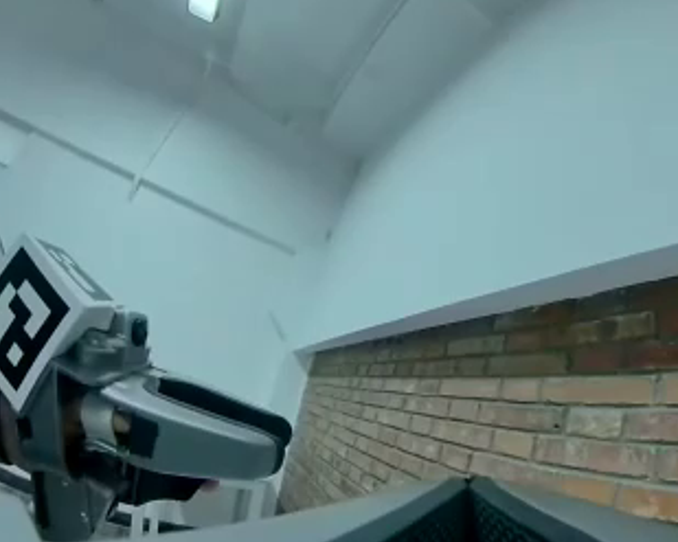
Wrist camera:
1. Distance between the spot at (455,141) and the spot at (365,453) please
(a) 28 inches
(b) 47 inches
(b)
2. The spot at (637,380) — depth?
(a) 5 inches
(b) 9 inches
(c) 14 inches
(c)
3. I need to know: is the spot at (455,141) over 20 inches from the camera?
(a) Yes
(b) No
(a)
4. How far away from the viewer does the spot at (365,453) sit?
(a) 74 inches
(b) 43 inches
(b)
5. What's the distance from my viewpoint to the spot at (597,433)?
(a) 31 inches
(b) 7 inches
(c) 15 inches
(c)
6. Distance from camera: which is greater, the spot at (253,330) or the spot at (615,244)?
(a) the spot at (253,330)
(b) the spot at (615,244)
(a)
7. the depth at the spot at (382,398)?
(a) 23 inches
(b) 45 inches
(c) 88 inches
(b)
